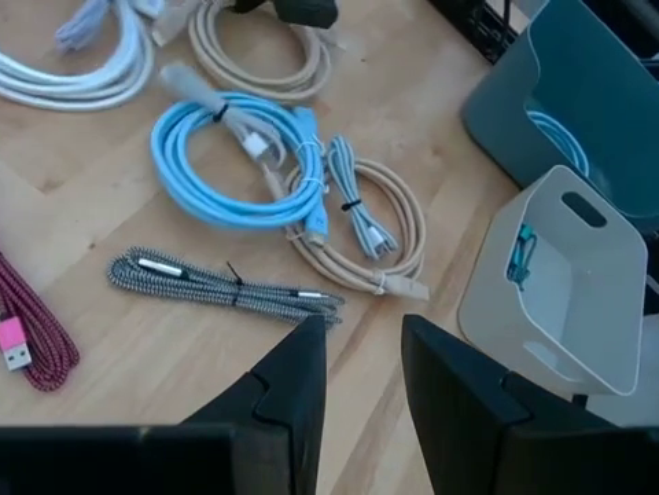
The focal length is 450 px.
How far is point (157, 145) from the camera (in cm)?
32.3
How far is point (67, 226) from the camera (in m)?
0.297
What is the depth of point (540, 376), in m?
0.390
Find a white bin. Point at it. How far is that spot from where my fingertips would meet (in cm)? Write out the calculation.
Where the fingertips would meet: pixel (362, 329), depth: about 11.0 cm
White bin: pixel (584, 261), depth: about 50.2 cm
Forward = object depth - fingertip depth = 50.2 - 11.0 = 39.2 cm
Right of the fingertips: about 28.9 cm
Down from the fingertips: about -0.8 cm
Distance = sqrt(forward^2 + right^2 + down^2) = sqrt(39.2^2 + 28.9^2 + (-0.8)^2) = 48.7 cm
